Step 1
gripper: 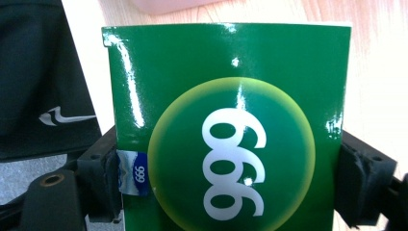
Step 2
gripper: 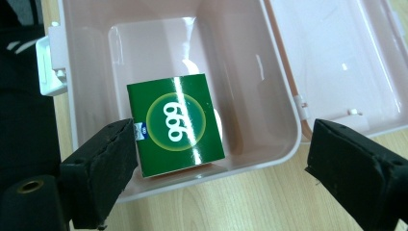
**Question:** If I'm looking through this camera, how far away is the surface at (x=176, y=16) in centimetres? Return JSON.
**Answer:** {"result_cm": 29.9}

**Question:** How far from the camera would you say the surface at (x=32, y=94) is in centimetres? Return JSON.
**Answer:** {"result_cm": 25.3}

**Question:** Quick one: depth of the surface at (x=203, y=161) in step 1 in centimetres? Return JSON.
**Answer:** {"result_cm": 6.8}

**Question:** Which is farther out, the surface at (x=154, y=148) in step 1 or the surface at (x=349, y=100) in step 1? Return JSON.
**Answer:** {"result": "surface at (x=349, y=100) in step 1"}

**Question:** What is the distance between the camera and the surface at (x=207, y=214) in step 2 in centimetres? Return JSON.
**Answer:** {"result_cm": 25.5}

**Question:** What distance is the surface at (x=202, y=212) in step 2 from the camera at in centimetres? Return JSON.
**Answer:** {"result_cm": 25.5}

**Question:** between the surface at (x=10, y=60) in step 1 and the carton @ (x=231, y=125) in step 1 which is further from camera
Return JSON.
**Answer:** {"result": "surface at (x=10, y=60) in step 1"}

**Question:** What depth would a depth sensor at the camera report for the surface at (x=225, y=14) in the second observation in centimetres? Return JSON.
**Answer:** {"result_cm": 25.9}

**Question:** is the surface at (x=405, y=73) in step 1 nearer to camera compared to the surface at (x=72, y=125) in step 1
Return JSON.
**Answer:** {"result": true}

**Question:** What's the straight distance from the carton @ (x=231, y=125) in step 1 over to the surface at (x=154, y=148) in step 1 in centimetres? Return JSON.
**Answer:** {"result_cm": 2.6}

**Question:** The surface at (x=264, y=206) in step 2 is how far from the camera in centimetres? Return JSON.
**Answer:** {"result_cm": 26.8}

